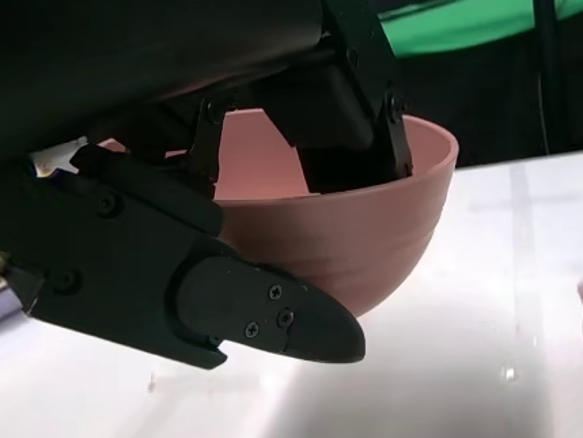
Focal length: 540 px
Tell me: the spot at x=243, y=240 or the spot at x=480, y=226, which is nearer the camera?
The spot at x=243, y=240
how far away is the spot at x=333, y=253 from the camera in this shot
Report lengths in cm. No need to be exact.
14 cm
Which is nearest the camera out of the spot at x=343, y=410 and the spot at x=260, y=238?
The spot at x=260, y=238
